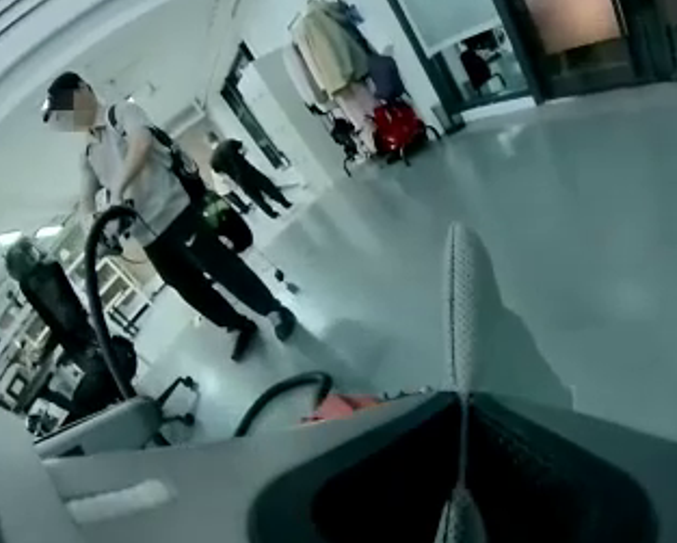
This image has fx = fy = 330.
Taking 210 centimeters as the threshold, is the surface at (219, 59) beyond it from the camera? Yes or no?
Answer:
Yes.
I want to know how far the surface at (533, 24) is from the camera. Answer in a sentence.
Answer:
The surface at (533, 24) is at a depth of 1.44 meters.
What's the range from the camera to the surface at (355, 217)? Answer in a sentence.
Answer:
From the viewpoint of this photo, the surface at (355, 217) is 2.30 meters away.
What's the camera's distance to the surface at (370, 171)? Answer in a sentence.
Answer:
The camera is separated from the surface at (370, 171) by 2.98 meters.
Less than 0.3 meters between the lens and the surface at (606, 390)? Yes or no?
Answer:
No.
